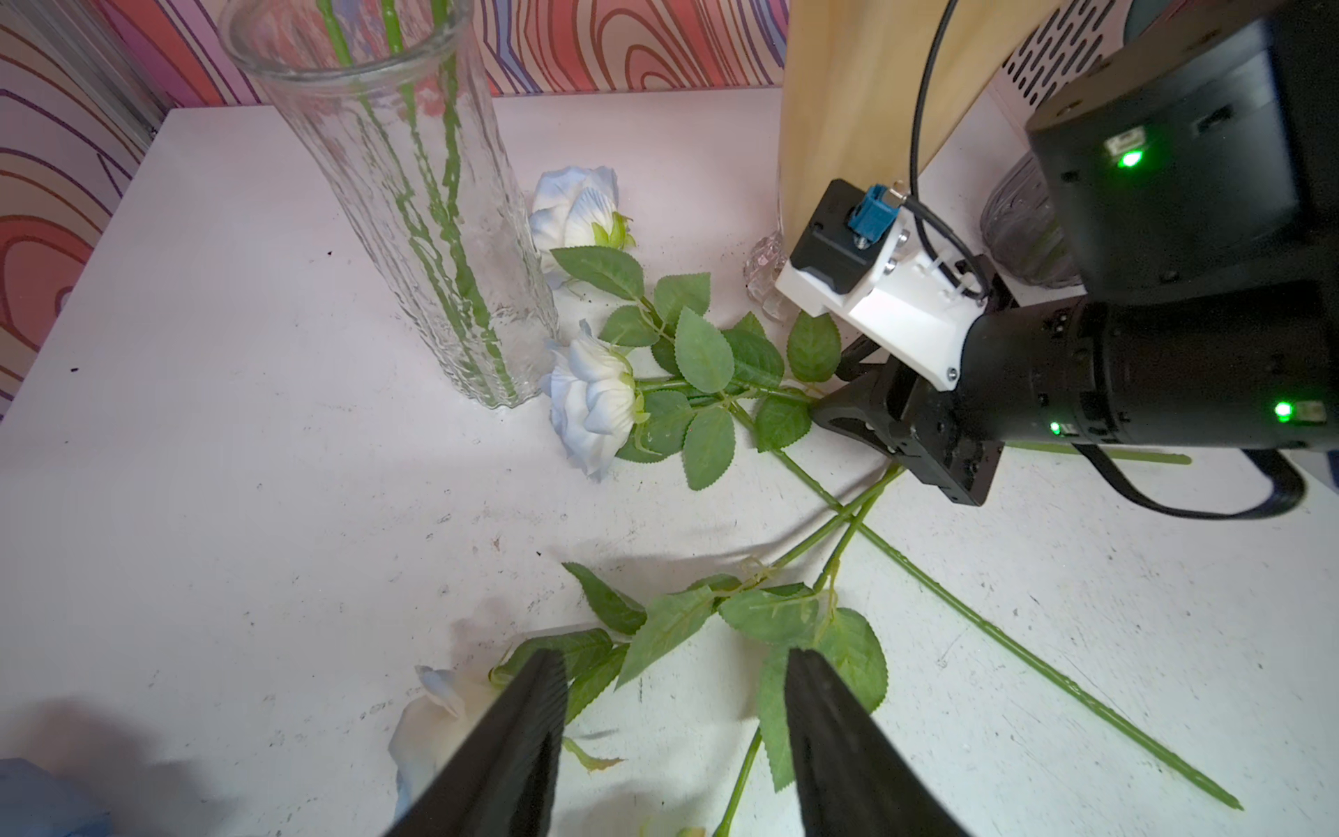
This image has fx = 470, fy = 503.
The estimated depth of the white rose at column 593, row 390 from the camera is 0.239 meters.
The real-world width of the white rose at column 593, row 390 is close to 0.053 meters.
